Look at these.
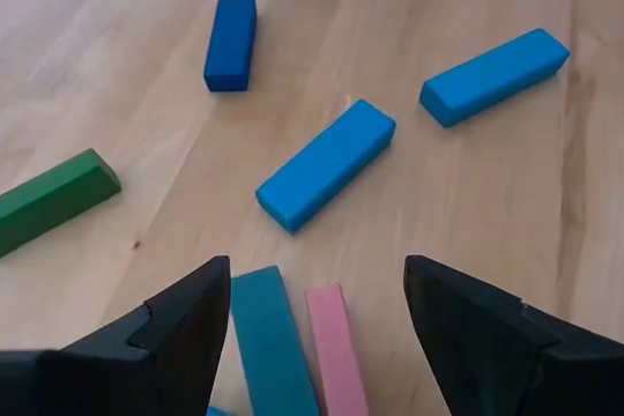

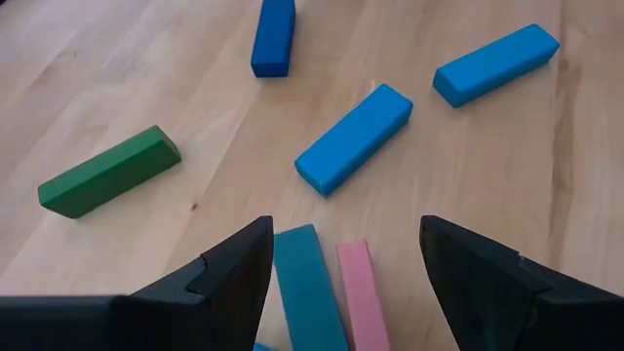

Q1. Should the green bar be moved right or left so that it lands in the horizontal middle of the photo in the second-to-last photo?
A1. right

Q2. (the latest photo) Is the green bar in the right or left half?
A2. left

